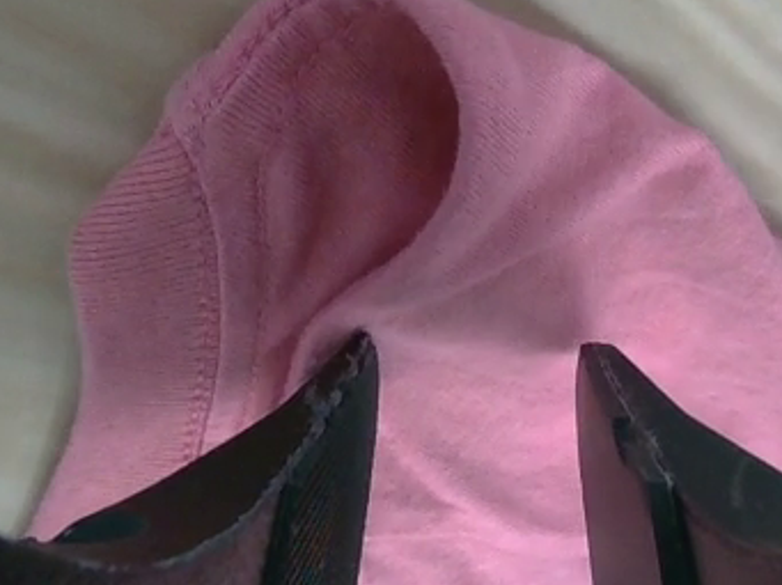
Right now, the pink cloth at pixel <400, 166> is 37 millimeters from the gripper tips.
